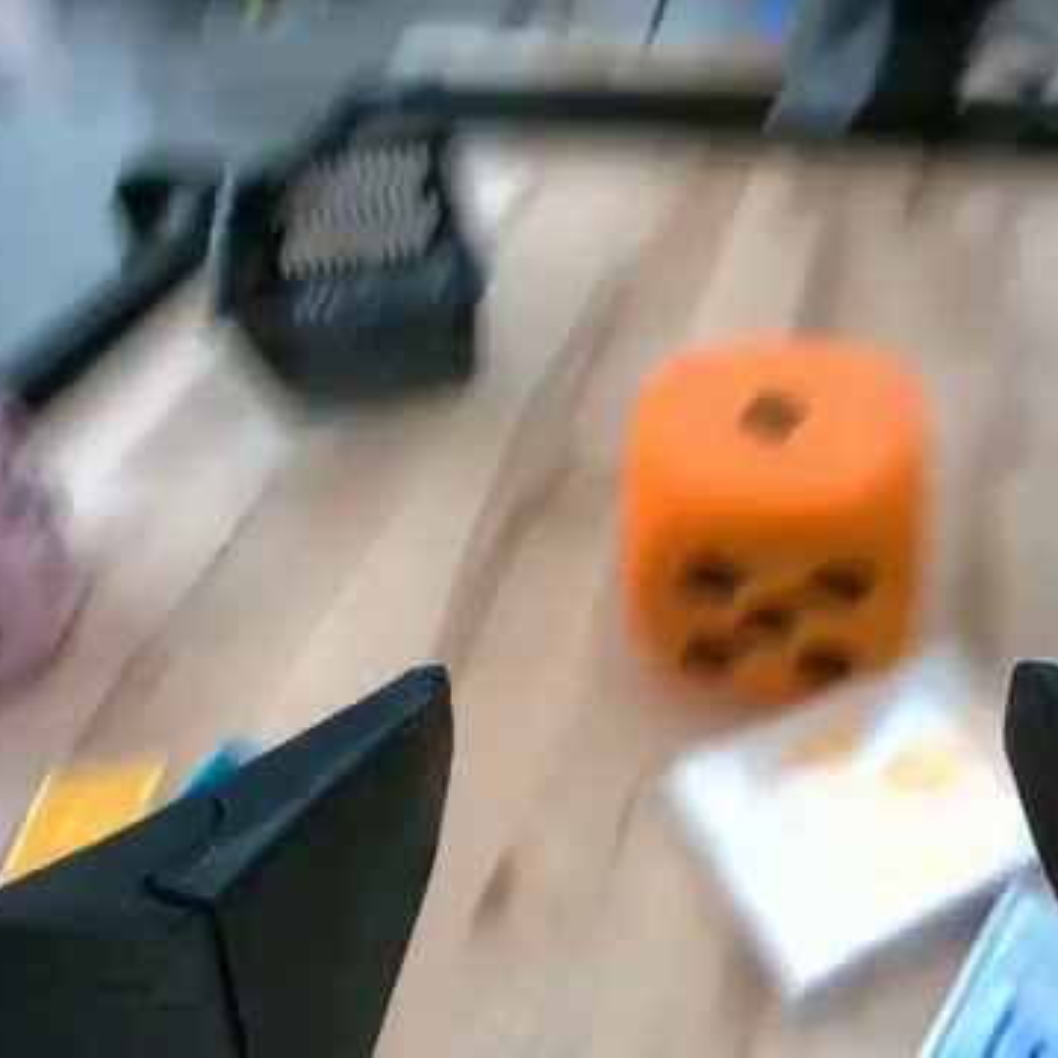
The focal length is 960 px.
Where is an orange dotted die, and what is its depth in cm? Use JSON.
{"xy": [773, 511], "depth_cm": 23.9}
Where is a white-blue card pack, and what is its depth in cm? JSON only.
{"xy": [1024, 1012], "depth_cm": 20.6}
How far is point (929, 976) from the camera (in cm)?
22.5
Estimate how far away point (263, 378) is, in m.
0.387
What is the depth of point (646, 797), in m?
0.269
